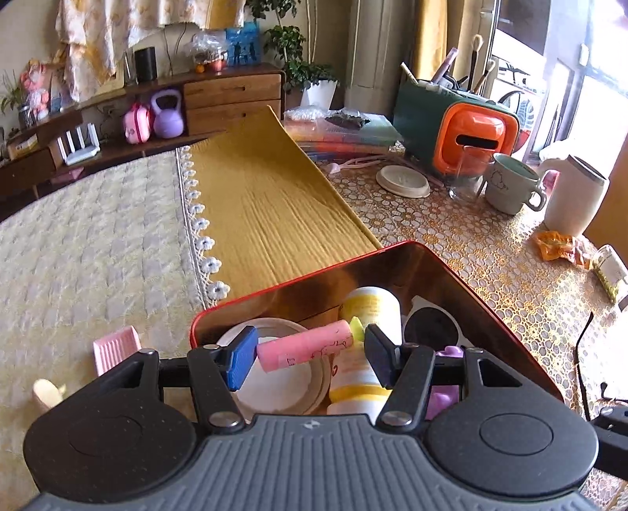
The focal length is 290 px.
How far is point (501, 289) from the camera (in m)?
0.27
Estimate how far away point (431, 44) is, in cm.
103.1
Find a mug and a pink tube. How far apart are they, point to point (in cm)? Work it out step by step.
Mug: pixel (510, 184), depth ~ 34.6 cm
Pink tube: pixel (306, 347), depth ~ 13.8 cm
Gap in the image plane ~ 33.0 cm
Depth gap = 34.6 - 13.8 = 20.8 cm
Straight-line distance = sqrt(gap in the image plane**2 + depth gap**2) = sqrt(33.0**2 + 20.8**2) = 39.0 cm
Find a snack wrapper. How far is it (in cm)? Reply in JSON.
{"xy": [557, 244], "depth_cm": 31.1}
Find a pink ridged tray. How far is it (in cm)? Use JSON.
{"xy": [116, 347], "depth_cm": 19.3}
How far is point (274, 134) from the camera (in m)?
0.42
